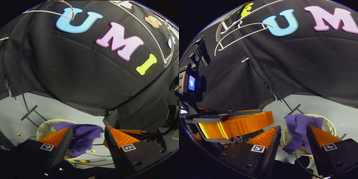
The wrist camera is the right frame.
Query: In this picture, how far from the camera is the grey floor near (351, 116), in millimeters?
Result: 394
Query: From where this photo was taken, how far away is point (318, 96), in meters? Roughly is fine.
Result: 0.85
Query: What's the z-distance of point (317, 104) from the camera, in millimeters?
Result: 780
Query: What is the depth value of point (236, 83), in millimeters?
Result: 991
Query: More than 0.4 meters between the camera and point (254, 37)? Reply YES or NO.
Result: YES
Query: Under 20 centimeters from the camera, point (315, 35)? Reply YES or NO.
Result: NO
